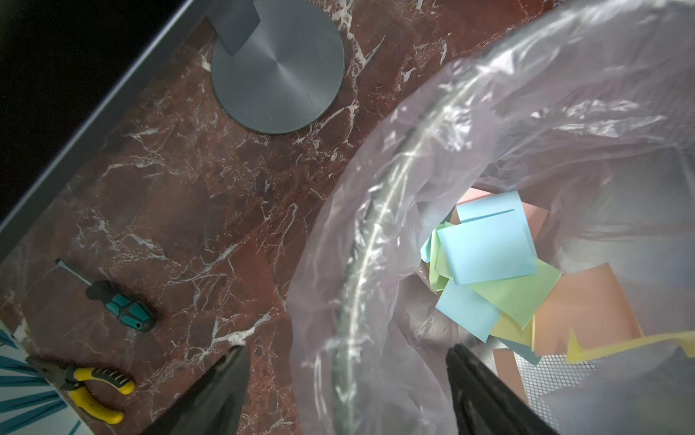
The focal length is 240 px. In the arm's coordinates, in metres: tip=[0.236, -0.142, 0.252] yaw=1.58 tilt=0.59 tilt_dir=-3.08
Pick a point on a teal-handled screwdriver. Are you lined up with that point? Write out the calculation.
Teal-handled screwdriver: pixel (131, 311)
Where the gripper would land: (352, 276)
Gap right in the image: about -0.295 m
Gap up in the image: about -0.041 m
Image right, in the arm's axes = (cos(yaw), sin(yaw)) = (cos(1.58), sin(1.58)) = (-0.009, 1.000)
Image up, in the arm's axes = (-sin(yaw), cos(yaw)) = (-1.000, -0.009)
Move = gap right * image right + gap up * image up = -0.295 * (-0.009, 1.000) + (-0.041) * (-1.000, -0.009) = (0.044, -0.295) m
Goal = tip + move = (0.236, -0.142) + (0.044, -0.295) = (0.280, -0.437) m
Length of the move = sqrt(0.044^2 + (-0.295)^2) = 0.298 m
Lined up (within 0.02 m)? 0.298 >= 0.02, so no
